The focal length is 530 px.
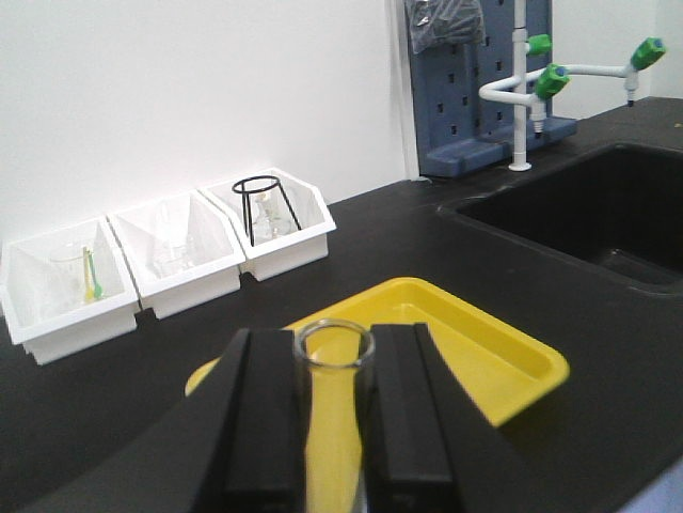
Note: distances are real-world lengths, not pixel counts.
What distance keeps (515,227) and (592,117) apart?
54.8 cm

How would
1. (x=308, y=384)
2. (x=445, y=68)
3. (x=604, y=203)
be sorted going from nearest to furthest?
(x=308, y=384)
(x=445, y=68)
(x=604, y=203)

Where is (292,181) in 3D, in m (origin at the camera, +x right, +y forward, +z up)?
(-0.067, 0.934, 0.094)

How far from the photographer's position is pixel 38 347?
2.300 feet

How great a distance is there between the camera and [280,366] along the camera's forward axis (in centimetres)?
10.7

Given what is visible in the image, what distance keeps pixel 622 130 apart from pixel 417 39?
2.011 feet

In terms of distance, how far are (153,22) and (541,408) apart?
788 mm

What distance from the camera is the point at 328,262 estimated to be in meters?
0.87

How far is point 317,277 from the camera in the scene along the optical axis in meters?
0.83

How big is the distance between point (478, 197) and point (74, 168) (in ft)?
2.39

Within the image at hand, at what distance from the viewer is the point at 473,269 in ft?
2.56

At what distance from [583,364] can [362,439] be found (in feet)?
1.78

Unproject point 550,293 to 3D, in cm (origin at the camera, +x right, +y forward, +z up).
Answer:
(28.9, 70.0, -7.8)

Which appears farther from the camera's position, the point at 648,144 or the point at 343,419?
the point at 648,144

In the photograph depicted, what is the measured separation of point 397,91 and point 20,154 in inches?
28.19

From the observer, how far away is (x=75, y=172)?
2.834ft

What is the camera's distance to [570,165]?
1134mm

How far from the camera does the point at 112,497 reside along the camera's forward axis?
0.216 ft

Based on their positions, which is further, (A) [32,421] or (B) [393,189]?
(B) [393,189]

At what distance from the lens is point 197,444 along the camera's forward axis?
0.08 m

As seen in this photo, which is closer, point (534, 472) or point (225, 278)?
point (534, 472)

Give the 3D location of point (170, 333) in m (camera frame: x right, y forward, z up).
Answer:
(-0.225, 0.740, -0.140)

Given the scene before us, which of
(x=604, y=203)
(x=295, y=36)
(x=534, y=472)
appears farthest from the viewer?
(x=604, y=203)
